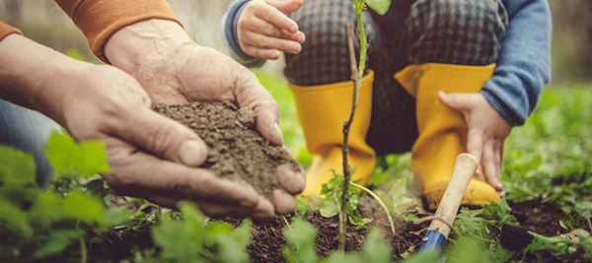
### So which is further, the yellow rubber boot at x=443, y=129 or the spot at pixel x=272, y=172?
The yellow rubber boot at x=443, y=129

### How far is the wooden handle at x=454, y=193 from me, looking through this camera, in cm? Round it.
44 cm

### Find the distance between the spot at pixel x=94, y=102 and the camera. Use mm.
353 mm

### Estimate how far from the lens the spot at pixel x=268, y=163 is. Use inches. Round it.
16 in

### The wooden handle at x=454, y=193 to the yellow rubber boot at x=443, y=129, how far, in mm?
240 mm

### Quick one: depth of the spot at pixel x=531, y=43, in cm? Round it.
65 cm

